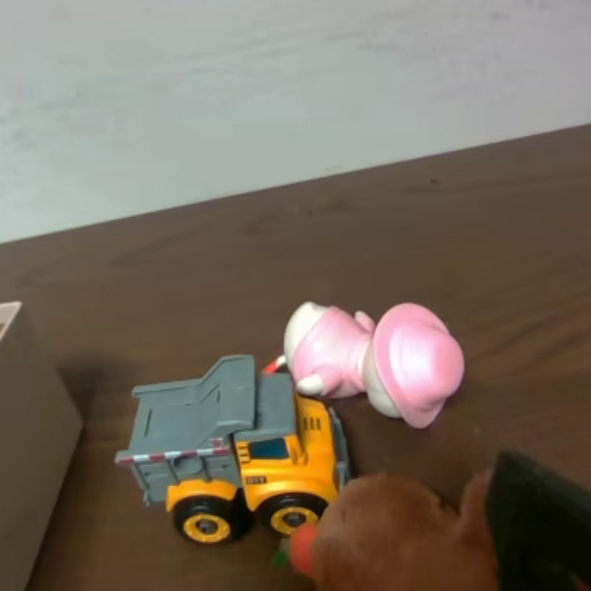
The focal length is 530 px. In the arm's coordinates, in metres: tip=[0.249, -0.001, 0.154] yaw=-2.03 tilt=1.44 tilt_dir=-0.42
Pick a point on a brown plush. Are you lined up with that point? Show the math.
Brown plush: pixel (398, 539)
Spot straight below the gripper: below the image
Error right in the image ~ 0.033 m
Error up in the image ~ 0.044 m
Image right, in the arm's axes = (cos(yaw), sin(yaw)) = (cos(-2.03), sin(-2.03)) = (-0.443, -0.896)
Image up, in the arm's axes = (-sin(yaw), cos(yaw)) = (0.896, -0.443)
Move = error right * image right + error up * image up = 0.033 * (-0.443, -0.896) + 0.044 * (0.896, -0.443) = (0.025, -0.049) m
Target = tip + move = (0.249, -0.001) + (0.025, -0.049) = (0.274, -0.050) m
Distance to move = sqrt(0.025**2 + (-0.049)**2) = 0.055 m
Lined up (within 0.02 m)? 0.055 >= 0.02, so no
